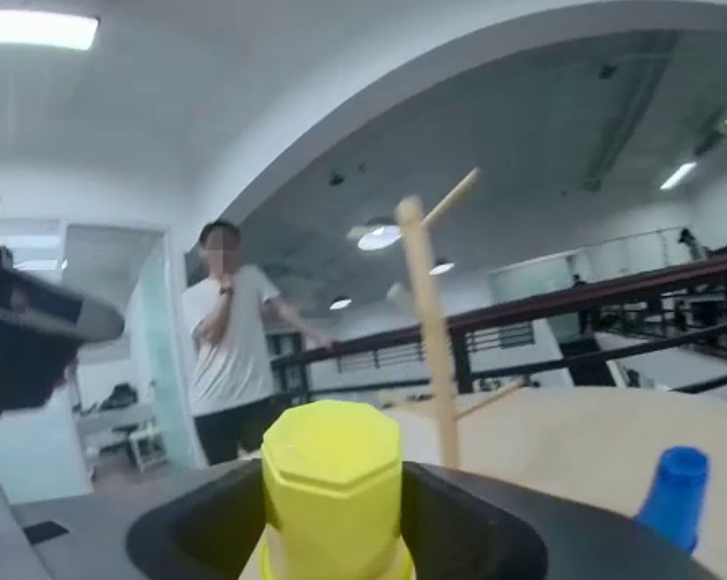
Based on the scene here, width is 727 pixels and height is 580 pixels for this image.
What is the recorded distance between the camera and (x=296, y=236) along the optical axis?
4.909 meters

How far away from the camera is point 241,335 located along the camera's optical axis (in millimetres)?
1049

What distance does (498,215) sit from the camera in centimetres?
542.7

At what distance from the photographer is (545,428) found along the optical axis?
1.106 ft

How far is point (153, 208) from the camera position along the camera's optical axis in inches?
71.42

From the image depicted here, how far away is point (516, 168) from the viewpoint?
13.442 ft

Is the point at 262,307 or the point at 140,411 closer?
the point at 262,307

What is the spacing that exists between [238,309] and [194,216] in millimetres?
1570

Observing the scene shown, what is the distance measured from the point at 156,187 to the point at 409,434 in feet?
9.283

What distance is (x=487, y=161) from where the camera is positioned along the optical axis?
12.697 feet

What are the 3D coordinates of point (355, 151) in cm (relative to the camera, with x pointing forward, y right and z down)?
(318.5, -8.1, -184.6)

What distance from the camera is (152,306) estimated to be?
1908 millimetres

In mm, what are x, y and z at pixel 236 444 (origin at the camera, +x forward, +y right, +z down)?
(897, -587, 700)

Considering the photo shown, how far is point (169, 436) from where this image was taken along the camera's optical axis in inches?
67.50

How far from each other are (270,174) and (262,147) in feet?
0.717

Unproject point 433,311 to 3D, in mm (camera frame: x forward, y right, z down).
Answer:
(228, 65, 19)

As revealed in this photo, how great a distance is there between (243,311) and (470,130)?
3719 mm

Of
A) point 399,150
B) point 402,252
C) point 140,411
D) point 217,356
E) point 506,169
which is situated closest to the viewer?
point 217,356

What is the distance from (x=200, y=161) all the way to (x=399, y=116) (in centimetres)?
223.1

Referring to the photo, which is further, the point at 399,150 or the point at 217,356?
the point at 399,150

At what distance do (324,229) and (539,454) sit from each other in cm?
501.8

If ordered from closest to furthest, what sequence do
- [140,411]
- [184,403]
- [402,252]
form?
[184,403]
[140,411]
[402,252]
